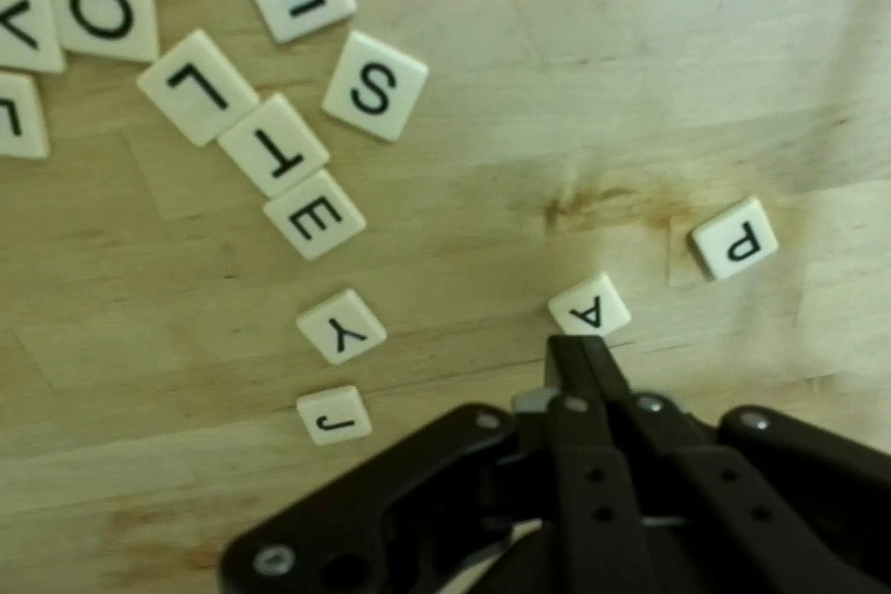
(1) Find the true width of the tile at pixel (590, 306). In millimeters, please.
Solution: 20 millimeters
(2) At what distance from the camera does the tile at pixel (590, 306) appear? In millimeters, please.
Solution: 185 millimeters
